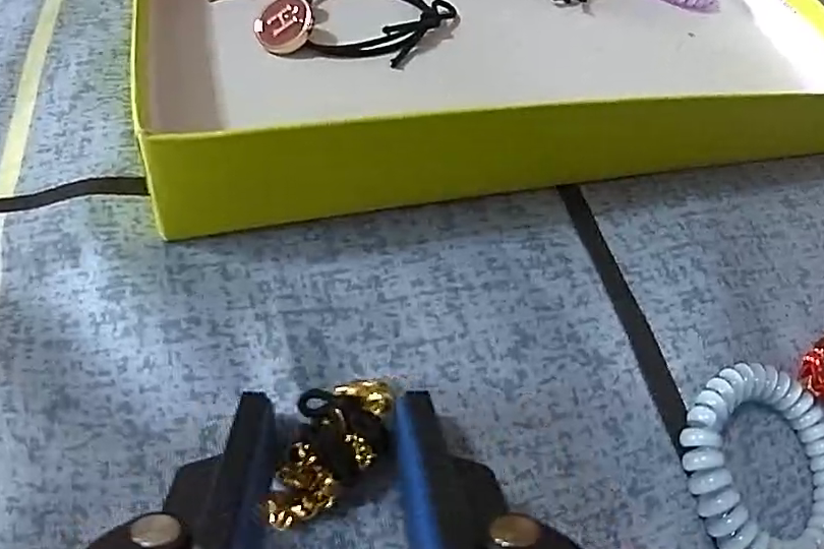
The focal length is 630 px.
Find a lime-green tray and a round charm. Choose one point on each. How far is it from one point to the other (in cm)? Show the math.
Lime-green tray: pixel (270, 168), depth ≈ 13.4 cm
Round charm: pixel (287, 20), depth ≈ 19.2 cm
Difference in the image plane ≈ 5.6 cm
Depth difference = 19.2 - 13.4 = 5.8 cm
Straight-line distance = sqrt(difference in the image plane^2 + depth difference^2) = sqrt(5.6^2 + 5.8^2) = 8.1 cm
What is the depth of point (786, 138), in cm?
16.8
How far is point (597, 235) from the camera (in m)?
0.157
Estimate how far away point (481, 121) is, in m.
0.135
